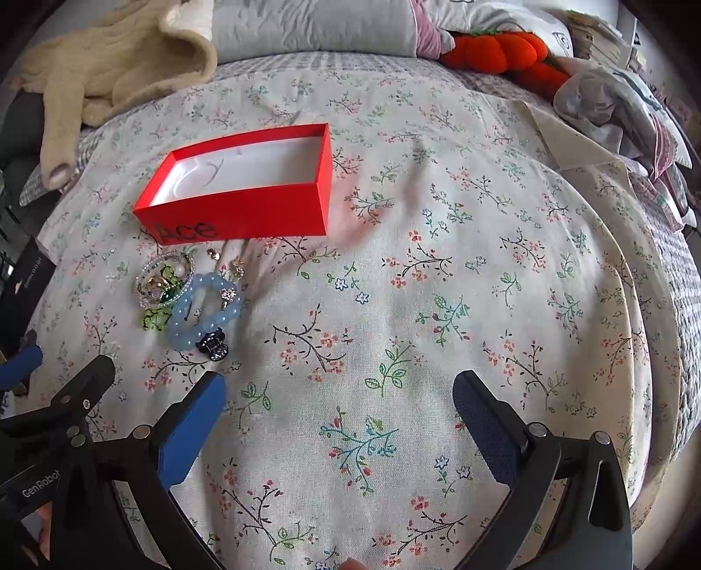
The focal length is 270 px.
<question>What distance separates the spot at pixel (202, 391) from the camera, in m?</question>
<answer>0.084 m</answer>
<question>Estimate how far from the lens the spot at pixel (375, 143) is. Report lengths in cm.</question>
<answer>28.6 cm</answer>
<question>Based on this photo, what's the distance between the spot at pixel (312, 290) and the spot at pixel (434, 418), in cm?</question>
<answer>12.1 cm</answer>
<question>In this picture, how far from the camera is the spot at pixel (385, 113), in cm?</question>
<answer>36.3 cm</answer>
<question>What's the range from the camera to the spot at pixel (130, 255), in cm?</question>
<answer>21.9 cm</answer>
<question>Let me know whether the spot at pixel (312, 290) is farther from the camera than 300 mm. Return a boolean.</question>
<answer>false</answer>
